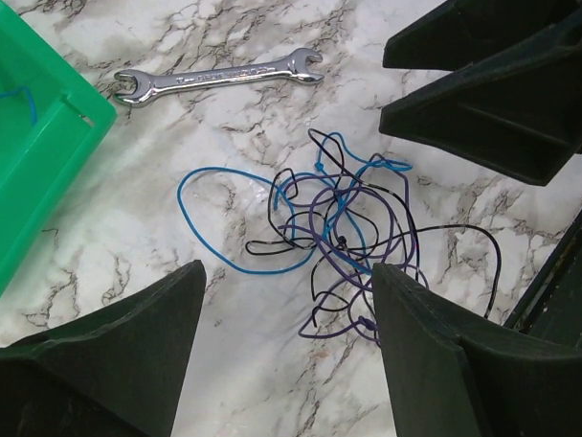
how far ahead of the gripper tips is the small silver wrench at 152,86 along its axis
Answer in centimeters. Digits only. 14.3
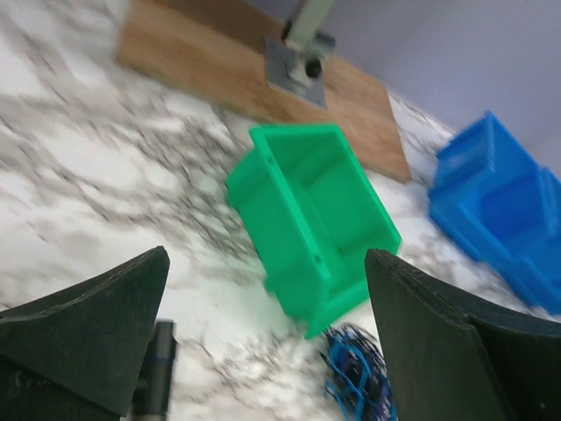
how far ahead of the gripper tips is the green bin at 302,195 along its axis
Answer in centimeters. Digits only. 19.0
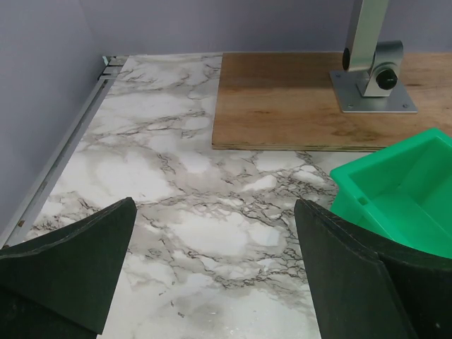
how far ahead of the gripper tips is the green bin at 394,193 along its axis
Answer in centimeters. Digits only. 9.2
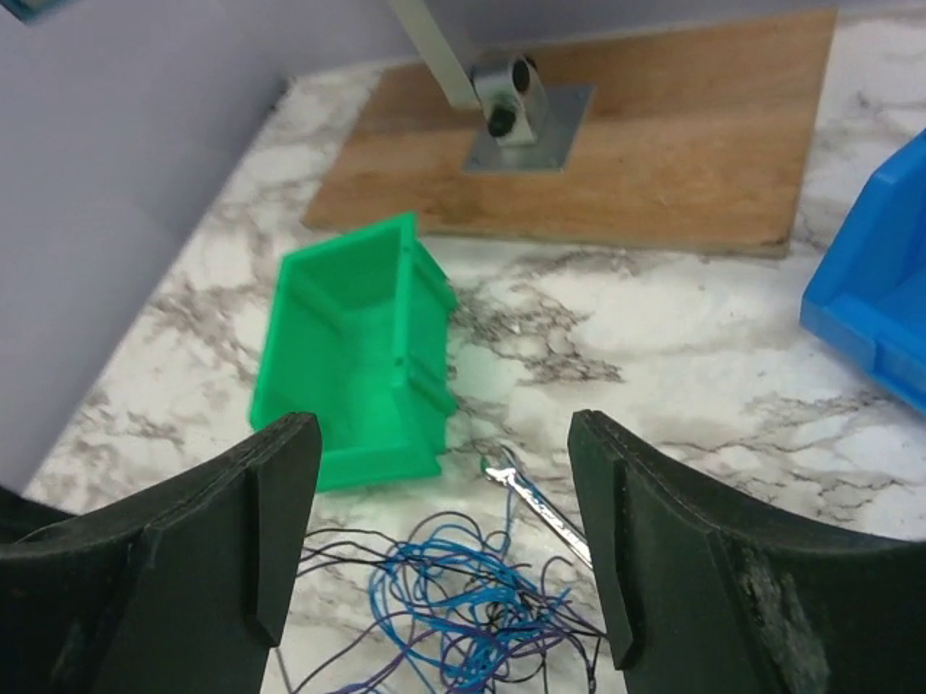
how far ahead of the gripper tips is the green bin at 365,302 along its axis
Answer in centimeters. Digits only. 26.4
